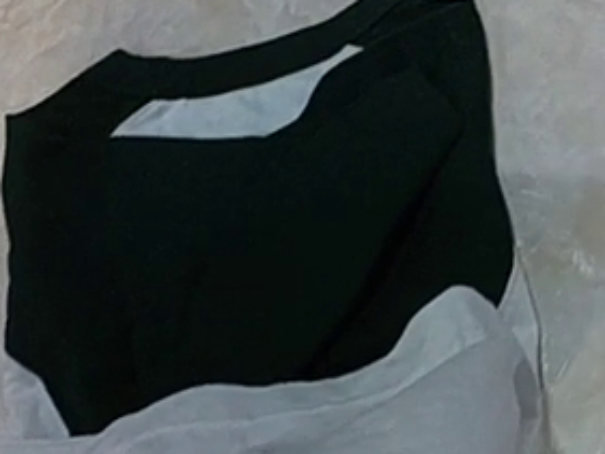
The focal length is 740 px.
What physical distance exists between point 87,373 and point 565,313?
0.739 ft

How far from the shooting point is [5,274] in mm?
404

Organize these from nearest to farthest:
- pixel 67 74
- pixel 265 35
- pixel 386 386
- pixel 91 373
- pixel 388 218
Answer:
pixel 386 386 → pixel 388 218 → pixel 91 373 → pixel 265 35 → pixel 67 74

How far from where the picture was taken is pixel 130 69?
1.319ft

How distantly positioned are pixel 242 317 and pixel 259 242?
0.118 ft

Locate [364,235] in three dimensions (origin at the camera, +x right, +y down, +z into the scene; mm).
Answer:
(27, 4, 322)

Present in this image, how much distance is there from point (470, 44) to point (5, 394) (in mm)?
305

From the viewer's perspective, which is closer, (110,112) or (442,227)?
(442,227)

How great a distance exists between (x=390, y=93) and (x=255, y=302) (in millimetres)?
115

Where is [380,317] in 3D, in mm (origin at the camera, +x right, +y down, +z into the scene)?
(33, 39, 311)

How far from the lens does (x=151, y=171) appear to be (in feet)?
1.24

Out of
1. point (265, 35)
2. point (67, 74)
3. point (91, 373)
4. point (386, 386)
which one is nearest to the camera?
point (386, 386)

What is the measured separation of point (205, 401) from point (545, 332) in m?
0.15

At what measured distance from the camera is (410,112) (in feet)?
1.09

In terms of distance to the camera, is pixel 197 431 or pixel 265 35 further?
pixel 265 35

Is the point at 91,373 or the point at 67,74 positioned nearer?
the point at 91,373

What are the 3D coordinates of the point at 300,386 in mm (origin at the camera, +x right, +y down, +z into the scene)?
(-1, 67, 305)

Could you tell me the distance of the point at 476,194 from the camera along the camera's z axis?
0.31 m

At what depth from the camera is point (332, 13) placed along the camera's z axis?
0.38 meters

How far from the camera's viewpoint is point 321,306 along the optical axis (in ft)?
1.04

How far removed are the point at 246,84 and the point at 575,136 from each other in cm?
16.8

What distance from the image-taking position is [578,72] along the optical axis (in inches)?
12.75

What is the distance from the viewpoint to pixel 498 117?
13.00 inches
